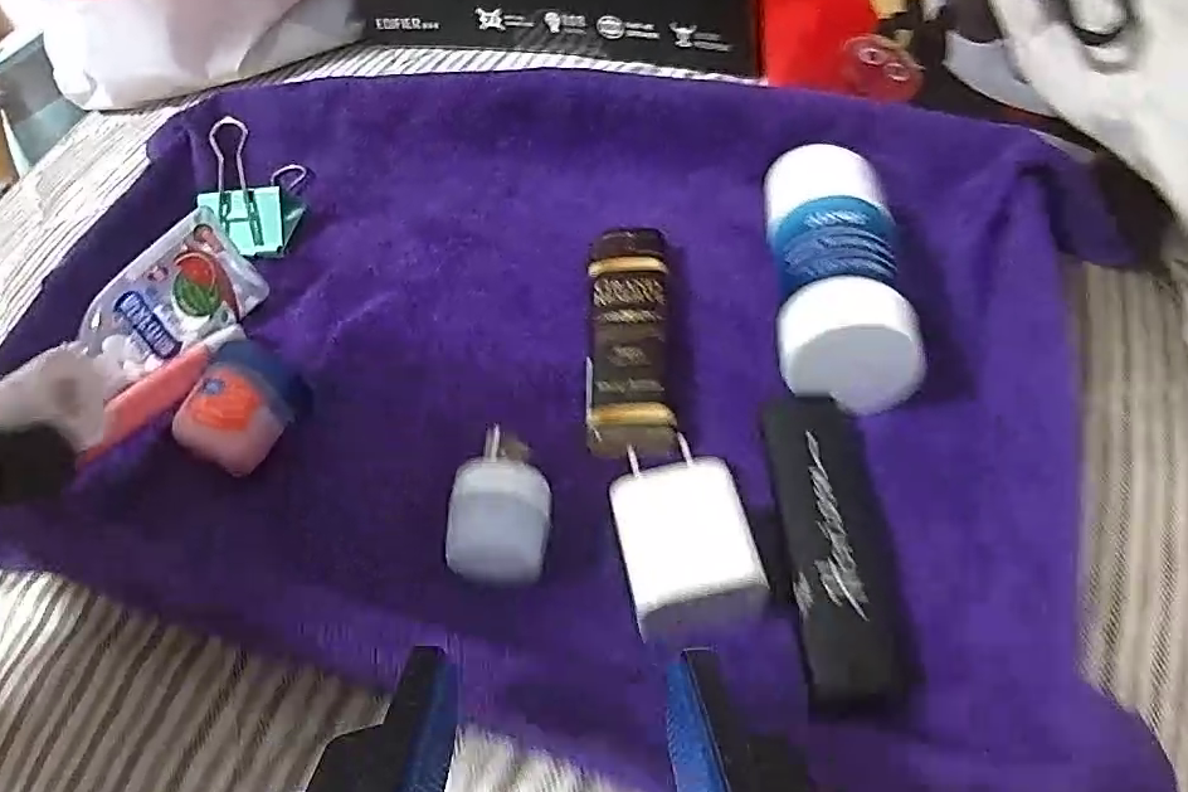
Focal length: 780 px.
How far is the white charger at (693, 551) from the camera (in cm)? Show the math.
Real span ≈ 2.7 cm
Opposite edges: (624, 569), (752, 536)
Apparent span = √((752 - 624)² + (569 - 536)²) = 132 px
Depth = focal length · real span / apparent span = 780 · 2.7 / 132 = 16.0 cm
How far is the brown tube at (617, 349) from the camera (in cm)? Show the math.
Real span ≈ 2.3 cm
Opposite edges: (588, 351), (672, 347)
Apparent span = √((672 - 588)² + (351 - 347)²) = 84 px
Depth = focal length · real span / apparent span = 780 · 2.3 / 84 = 21.4 cm
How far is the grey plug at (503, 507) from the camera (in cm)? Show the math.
Real span ≈ 2.4 cm
Opposite edges: (448, 502), (551, 512)
Apparent span = √((551 - 448)² + (512 - 502)²) = 103 px
Depth = focal length · real span / apparent span = 780 · 2.4 / 103 = 18.2 cm
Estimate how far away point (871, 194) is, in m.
0.196
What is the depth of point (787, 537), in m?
0.170
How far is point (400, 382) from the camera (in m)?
0.225
